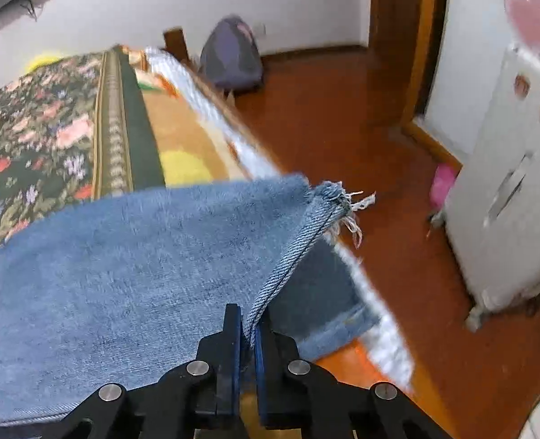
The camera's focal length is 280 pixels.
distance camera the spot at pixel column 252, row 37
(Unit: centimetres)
133.8
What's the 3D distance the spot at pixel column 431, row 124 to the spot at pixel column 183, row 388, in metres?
1.237
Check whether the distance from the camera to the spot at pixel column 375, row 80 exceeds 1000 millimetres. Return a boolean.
True
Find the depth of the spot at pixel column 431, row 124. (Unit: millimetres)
977
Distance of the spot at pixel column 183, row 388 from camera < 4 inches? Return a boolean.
True
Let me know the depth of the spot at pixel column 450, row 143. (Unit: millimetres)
907
